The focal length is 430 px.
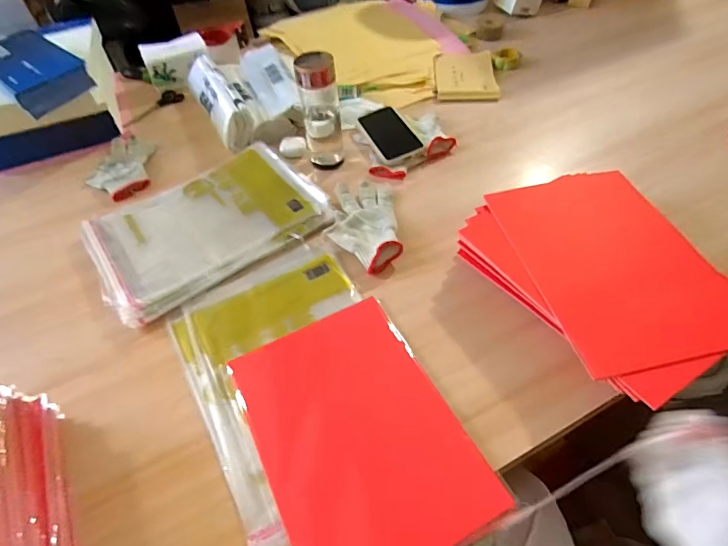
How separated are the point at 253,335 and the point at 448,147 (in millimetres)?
495

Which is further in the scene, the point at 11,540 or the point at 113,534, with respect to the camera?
the point at 113,534

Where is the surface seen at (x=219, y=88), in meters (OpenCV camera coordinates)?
(-0.287, -0.366, 0.860)

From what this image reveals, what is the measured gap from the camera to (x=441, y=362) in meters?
0.533

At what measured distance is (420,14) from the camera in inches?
45.40

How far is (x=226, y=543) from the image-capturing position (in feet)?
1.378

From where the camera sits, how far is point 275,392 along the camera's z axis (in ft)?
1.689

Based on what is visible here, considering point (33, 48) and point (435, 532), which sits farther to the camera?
point (33, 48)

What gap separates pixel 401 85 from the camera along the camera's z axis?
96.7 cm

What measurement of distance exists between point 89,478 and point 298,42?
3.400 ft

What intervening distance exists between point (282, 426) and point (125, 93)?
92.7 centimetres

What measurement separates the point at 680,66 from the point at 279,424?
114.4 cm

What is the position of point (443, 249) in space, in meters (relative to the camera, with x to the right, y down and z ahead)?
(0.119, -0.035, 0.652)

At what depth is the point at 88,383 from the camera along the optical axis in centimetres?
53.9

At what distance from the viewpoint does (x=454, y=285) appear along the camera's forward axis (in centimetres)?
60.9

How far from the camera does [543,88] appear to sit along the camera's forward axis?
94.5cm

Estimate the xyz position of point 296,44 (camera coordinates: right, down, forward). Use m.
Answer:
(-0.171, -0.577, 1.093)

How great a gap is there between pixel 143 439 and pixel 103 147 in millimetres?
634

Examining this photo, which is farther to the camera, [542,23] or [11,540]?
[542,23]

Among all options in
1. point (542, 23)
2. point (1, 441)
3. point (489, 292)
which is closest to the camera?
point (1, 441)

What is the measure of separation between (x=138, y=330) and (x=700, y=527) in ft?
2.060

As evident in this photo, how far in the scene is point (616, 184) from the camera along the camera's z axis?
632mm

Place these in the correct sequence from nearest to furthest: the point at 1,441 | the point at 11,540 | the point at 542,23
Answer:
the point at 11,540 → the point at 1,441 → the point at 542,23
